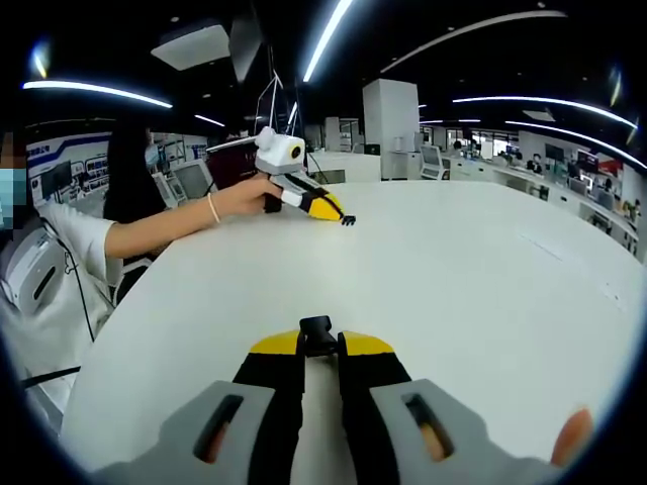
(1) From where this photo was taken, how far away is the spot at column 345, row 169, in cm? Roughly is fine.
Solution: about 207 cm
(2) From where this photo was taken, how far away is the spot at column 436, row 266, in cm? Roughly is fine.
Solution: about 19 cm
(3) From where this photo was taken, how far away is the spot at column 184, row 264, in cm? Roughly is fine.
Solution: about 22 cm
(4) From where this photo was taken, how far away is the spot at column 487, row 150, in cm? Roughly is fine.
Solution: about 385 cm
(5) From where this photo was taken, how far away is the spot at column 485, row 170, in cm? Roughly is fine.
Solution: about 193 cm
